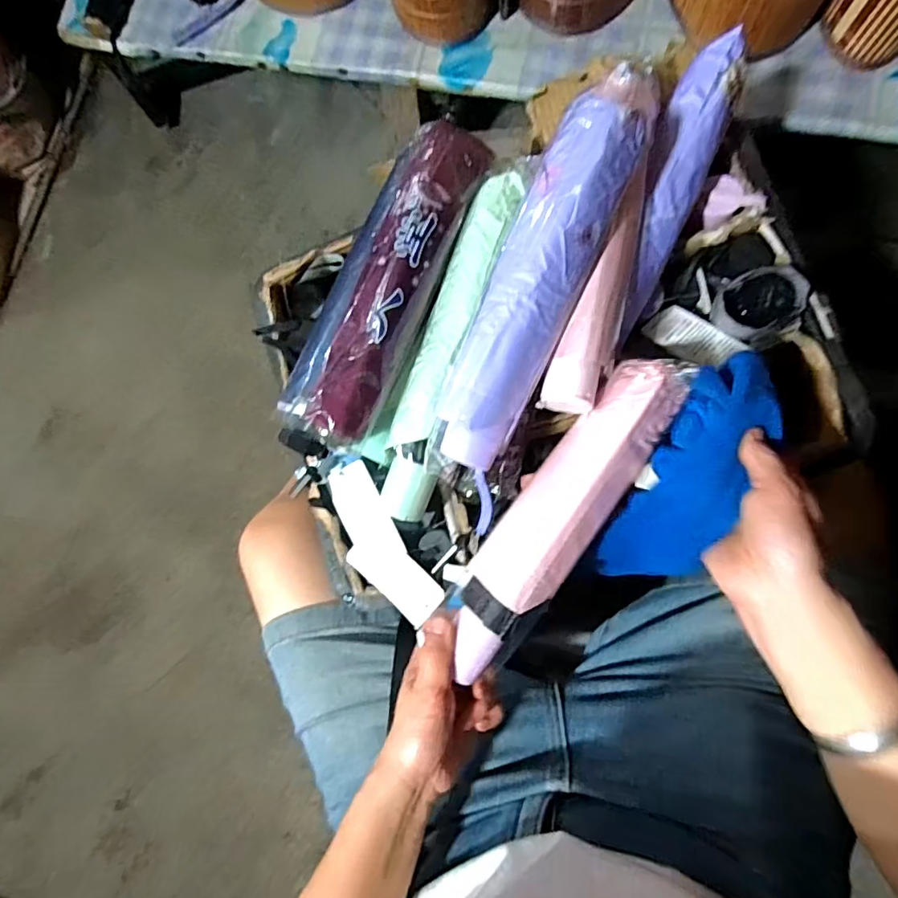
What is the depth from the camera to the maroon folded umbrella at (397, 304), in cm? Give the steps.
Opposite edges: (461, 129), (314, 440)
Real span across the line of sight ~ 26.1 cm
Apparent span = sqrt((461 - 314)**2 + (440 - 129)**2) = 344 px
Focal length ~ 520 px
Depth = focal length * real span / apparent span = 520 * 26.1 / 344 = 39.5 cm
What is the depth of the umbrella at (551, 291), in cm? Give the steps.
Opposite edges: (629, 63), (446, 467)
Real span across the line of sight ~ 32.2 cm
Apparent span = sqrt((629 - 446)**2 + (467 - 63)**2) = 444 px
Depth = focal length * real span / apparent span = 520 * 32.2 / 444 = 37.7 cm
